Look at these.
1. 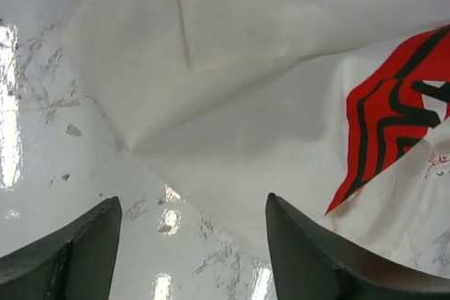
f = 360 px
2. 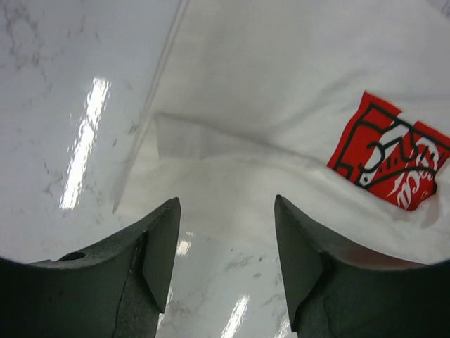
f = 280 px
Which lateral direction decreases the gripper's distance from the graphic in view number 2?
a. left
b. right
b
